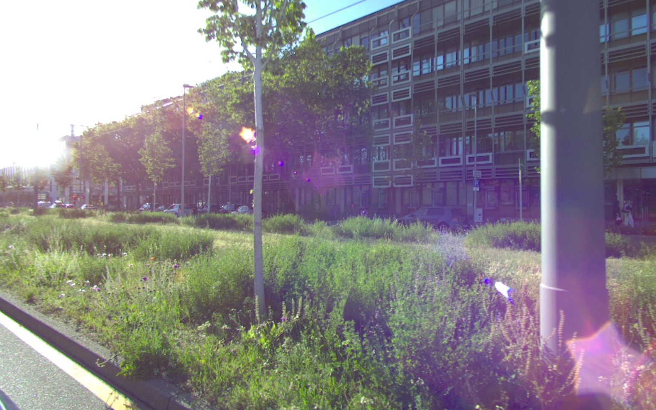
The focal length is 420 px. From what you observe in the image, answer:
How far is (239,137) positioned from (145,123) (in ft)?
101

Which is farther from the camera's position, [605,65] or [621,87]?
[621,87]

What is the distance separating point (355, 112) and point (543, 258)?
99.2 ft

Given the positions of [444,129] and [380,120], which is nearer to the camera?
[444,129]

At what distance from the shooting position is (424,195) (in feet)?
131

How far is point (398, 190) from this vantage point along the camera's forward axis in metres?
41.5

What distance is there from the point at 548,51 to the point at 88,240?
11263 millimetres

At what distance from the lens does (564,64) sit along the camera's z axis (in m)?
2.51

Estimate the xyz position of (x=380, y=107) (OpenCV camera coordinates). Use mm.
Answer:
(5445, -9853, 43380)

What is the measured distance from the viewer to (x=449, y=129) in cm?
3636

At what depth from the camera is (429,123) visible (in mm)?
39037

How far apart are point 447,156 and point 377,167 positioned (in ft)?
27.3

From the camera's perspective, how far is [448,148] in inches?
1522

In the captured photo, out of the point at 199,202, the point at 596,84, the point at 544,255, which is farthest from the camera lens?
the point at 199,202

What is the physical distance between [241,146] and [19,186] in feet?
120

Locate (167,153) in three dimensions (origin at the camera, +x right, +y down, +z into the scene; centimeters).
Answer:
(-1088, -343, 2890)

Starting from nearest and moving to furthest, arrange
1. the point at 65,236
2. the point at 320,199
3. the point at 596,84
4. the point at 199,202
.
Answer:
1. the point at 596,84
2. the point at 65,236
3. the point at 320,199
4. the point at 199,202

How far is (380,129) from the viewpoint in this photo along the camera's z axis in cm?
4165

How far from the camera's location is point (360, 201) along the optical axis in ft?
147

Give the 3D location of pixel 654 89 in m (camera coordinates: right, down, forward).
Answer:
(23.09, -7.94, 29.27)

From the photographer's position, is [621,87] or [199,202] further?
[199,202]

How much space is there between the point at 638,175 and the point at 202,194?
6261 cm

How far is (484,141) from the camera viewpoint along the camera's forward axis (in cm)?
3548
